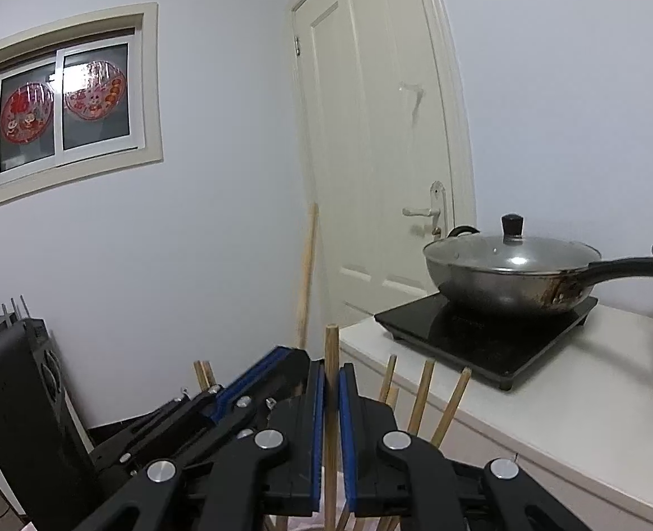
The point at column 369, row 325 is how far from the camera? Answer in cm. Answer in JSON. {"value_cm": 65.4}
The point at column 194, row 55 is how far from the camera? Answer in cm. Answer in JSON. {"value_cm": 134.3}
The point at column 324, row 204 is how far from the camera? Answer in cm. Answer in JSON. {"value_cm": 156.2}
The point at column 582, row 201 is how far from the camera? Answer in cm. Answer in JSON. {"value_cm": 58.8}
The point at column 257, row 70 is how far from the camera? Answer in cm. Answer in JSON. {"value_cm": 149.1}
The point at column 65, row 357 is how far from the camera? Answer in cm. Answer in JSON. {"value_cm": 124.3}
